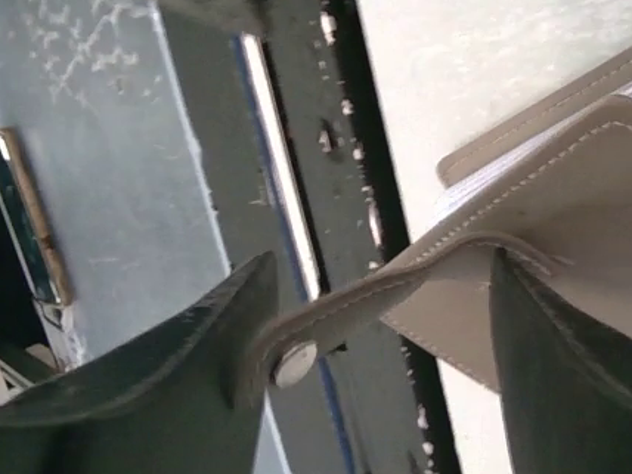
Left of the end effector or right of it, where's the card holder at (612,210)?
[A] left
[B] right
[B]
